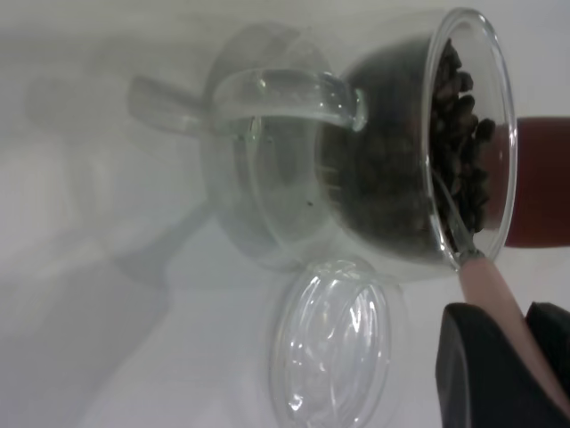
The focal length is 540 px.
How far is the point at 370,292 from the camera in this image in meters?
0.29

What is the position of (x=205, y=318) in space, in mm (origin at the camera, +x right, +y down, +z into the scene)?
(-32, 36, 202)

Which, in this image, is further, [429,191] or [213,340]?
[213,340]

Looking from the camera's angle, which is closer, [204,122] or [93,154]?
[93,154]

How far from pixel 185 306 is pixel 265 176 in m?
0.06

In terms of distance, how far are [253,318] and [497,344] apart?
0.14 meters

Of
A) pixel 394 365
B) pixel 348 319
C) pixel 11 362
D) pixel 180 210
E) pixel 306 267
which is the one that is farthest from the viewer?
pixel 394 365

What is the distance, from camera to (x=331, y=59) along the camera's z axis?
267 mm

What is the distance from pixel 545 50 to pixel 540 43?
0.02 meters

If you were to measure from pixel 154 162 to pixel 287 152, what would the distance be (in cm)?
5.6

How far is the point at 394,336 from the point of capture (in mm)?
316

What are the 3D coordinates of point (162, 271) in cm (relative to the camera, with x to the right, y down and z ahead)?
(-4.4, 1.7, 18.7)

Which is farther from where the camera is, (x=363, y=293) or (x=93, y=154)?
(x=363, y=293)

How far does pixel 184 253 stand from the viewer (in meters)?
0.19

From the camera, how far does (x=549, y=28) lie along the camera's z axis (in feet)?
1.92

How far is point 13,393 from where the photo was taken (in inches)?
5.82

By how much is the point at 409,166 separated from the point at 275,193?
0.08 meters

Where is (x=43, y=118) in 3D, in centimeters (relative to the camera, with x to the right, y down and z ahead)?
(-6.9, -2.9, 15.4)

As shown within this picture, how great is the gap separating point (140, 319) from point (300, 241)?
0.09 metres

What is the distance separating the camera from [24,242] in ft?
0.49

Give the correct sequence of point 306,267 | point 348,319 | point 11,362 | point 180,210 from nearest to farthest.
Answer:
point 11,362 < point 180,210 < point 306,267 < point 348,319

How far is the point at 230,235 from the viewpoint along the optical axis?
21.1cm

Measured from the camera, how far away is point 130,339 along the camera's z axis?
177mm
